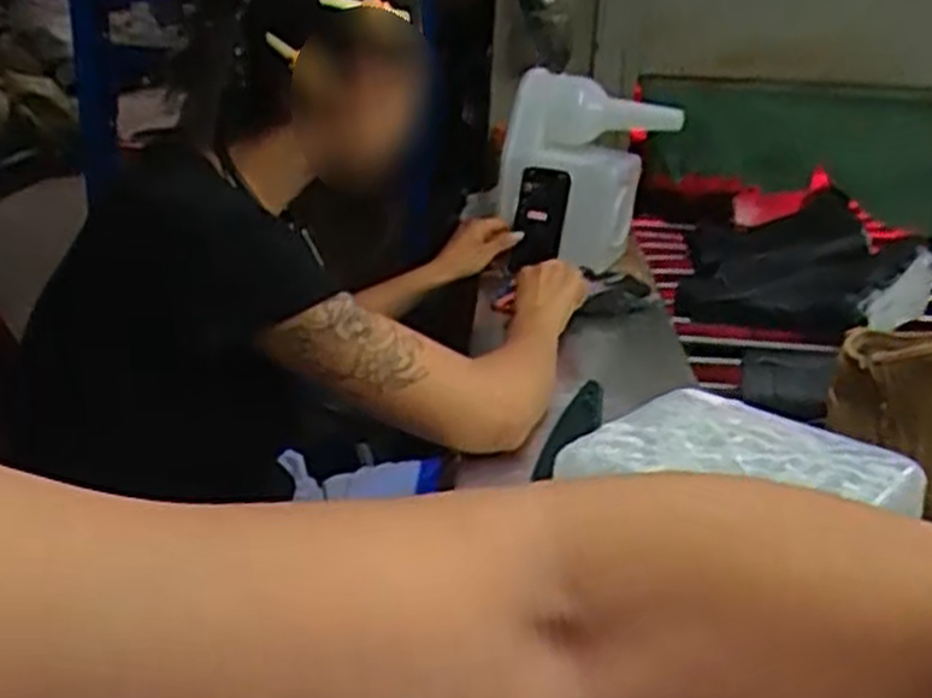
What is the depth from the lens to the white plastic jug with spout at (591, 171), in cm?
133.5
